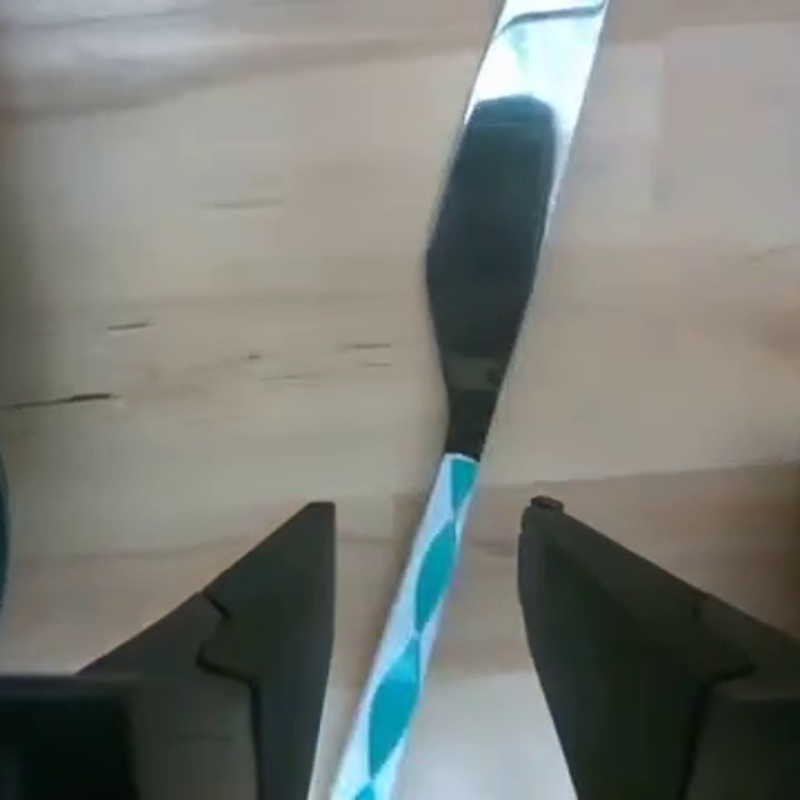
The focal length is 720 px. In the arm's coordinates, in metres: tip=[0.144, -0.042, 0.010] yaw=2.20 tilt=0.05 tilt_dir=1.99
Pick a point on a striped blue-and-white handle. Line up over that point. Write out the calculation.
Striped blue-and-white handle: pixel (372, 754)
Where the gripper would land: (406, 449)
Gap right in the image ≈ -0.006 m
Gap up in the image ≈ -0.071 m
Image right, in the arm's axes = (cos(yaw), sin(yaw)) = (cos(2.20), sin(2.20)) = (-0.589, 0.808)
Image up, in the arm's axes = (-sin(yaw), cos(yaw)) = (-0.808, -0.589)
Move = gap right × image right + gap up × image up = -0.006 × (-0.589, 0.808) + (-0.071) × (-0.808, -0.589) = (0.061, 0.037) m
Goal = tip + move = (0.144, -0.042) + (0.061, 0.037) = (0.205, -0.005) m
Length of the move = √(0.061² + 0.037²) = 0.071 m
Lined up before moving (within 0.02 m)? 0.071 ≥ 0.02, so no
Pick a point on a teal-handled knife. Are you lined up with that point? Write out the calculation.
Teal-handled knife: pixel (530, 85)
Where the gripper would land: (406, 449)
Gap right in the image ≈ 0.019 m
Gap up in the image ≈ 0.063 m
Image right, in the arm's axes = (cos(yaw), sin(yaw)) = (cos(2.20), sin(2.20)) = (-0.589, 0.808)
Image up, in the arm's axes = (-sin(yaw), cos(yaw)) = (-0.808, -0.589)
Move = gap right × image right + gap up × image up = 0.019 × (-0.589, 0.808) + 0.063 × (-0.808, -0.589) = (-0.062, -0.022) m
Goal = tip + move = (0.144, -0.042) + (-0.062, -0.022) = (0.082, -0.064) m
Length of the move = √((-0.062)² + (-0.022)²) = 0.066 m
Lined up (within 0.02 m)? 0.066 ≥ 0.02, so no
